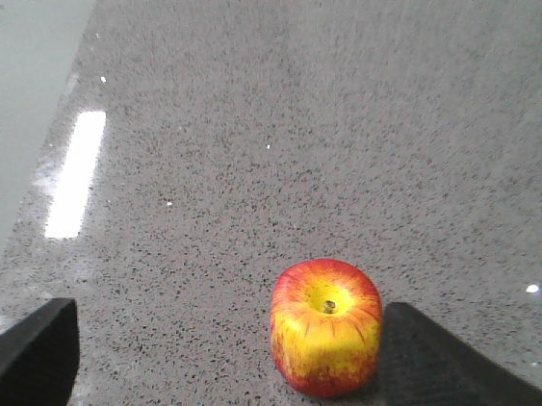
required lateral move for the apple located at <326, 303> = right
depth at the apple located at <326, 303> (m) = 0.264
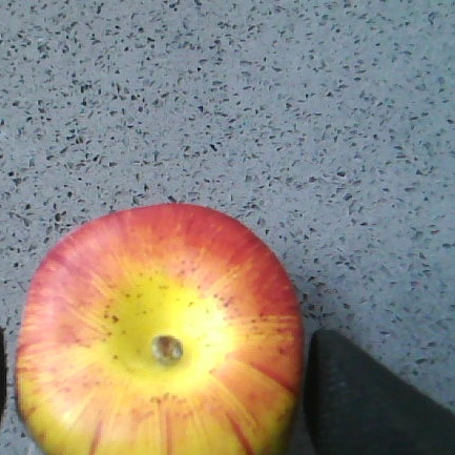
depth at the apple located at <159, 356> (m) = 0.103
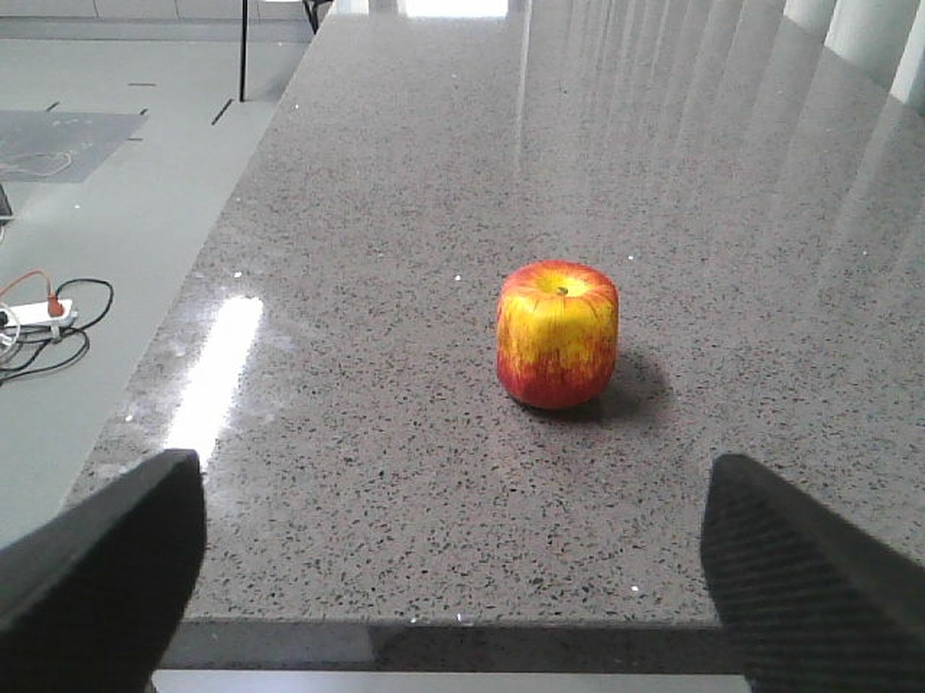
depth at the apple located at <557, 303> (m) = 0.346
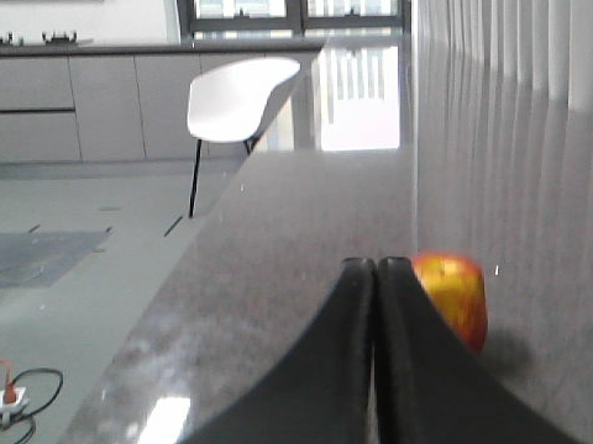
depth at the apple located at <450, 276> (m) = 0.399
